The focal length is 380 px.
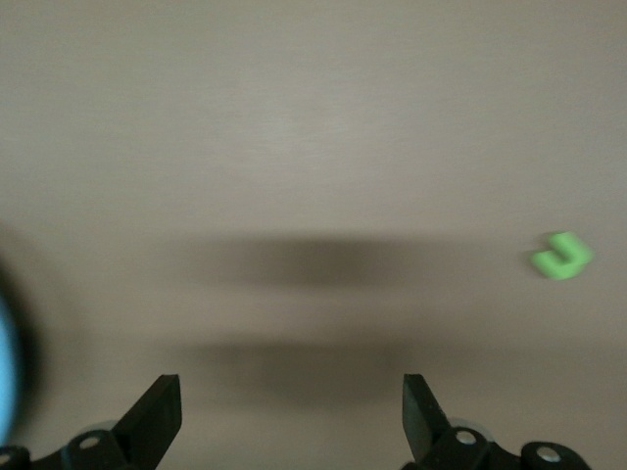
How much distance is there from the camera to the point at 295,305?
23.2 centimetres

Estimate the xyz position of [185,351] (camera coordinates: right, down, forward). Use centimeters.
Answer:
(-8.2, 7.0, 23.7)

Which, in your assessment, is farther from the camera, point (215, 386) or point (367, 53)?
point (215, 386)

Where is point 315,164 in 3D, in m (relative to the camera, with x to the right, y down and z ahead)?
(0.000, -0.043, 0.222)

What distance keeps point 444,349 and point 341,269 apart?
0.081 m

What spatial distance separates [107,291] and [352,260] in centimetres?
15.2

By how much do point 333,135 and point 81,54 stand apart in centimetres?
15.3

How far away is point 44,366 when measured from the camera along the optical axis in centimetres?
23.9

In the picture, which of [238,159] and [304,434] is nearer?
[238,159]

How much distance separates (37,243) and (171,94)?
12.3 centimetres

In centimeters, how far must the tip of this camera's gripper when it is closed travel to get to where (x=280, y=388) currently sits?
8.2

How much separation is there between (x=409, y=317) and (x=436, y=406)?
0.111m

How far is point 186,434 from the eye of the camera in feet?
0.800

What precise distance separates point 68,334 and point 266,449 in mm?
146

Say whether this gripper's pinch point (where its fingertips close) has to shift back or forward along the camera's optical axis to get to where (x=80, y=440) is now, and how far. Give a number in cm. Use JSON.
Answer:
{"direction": "back", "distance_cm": 6.2}

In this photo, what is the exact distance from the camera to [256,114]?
219mm

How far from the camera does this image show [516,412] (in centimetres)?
23.8

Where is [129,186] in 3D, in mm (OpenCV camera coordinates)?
(-111, -32, 225)

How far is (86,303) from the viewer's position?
0.769 ft

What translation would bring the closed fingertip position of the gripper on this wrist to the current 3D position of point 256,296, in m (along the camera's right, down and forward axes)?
(-0.026, -0.028, 0.068)

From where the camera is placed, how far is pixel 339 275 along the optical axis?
22.9cm

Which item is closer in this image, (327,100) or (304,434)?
(327,100)

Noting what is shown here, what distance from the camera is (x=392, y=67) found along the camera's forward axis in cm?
21.4

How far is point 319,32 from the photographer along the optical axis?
213 mm

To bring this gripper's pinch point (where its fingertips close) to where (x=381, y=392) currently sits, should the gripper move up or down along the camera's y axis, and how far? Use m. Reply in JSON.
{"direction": "down", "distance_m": 0.034}
